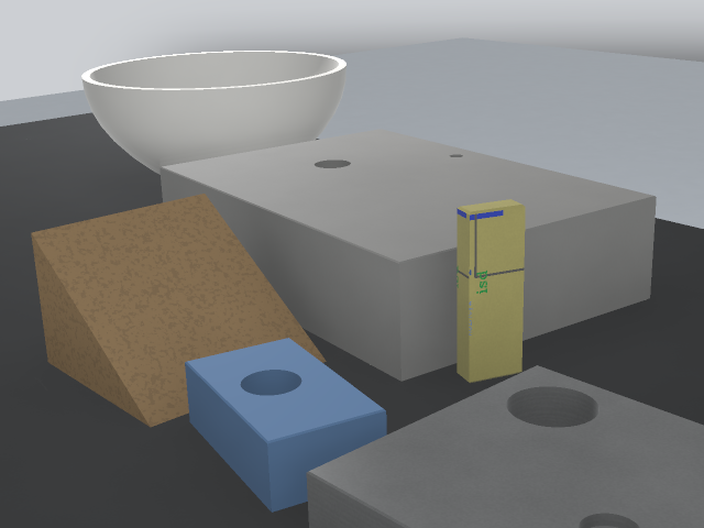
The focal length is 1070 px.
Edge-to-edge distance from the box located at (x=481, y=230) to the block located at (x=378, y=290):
0.8cm
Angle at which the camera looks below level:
19°
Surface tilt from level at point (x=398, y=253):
0°
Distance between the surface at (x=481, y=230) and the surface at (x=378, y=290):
4.4cm
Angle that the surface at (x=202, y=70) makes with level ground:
77°
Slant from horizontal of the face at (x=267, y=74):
76°
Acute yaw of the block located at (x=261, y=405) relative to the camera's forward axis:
28°
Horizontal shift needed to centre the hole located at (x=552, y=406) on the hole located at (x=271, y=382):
8.5cm
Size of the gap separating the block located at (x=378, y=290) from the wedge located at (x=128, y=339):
1.1cm
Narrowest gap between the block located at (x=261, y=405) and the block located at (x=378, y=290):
3.6cm
